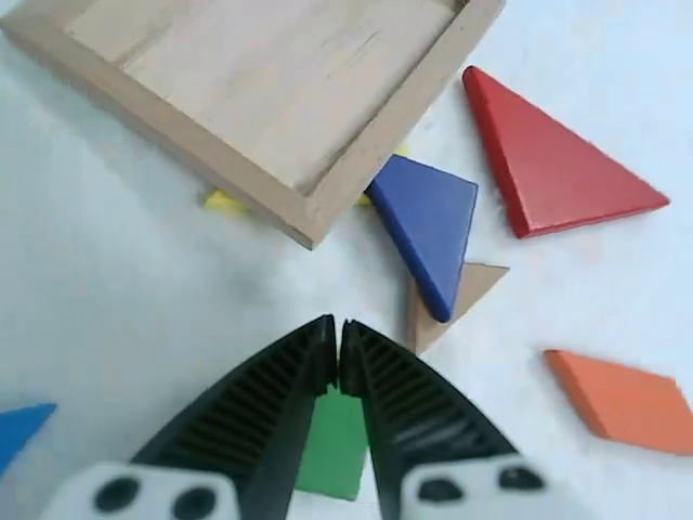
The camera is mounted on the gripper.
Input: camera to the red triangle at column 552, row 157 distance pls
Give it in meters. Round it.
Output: 0.18 m
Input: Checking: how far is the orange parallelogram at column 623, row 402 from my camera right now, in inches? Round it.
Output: 6 in
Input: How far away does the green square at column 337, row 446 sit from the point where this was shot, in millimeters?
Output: 138 mm
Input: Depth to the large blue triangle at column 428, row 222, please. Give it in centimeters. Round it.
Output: 15 cm
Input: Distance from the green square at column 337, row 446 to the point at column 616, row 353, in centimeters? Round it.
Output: 11 cm
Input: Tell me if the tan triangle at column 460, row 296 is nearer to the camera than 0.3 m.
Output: Yes
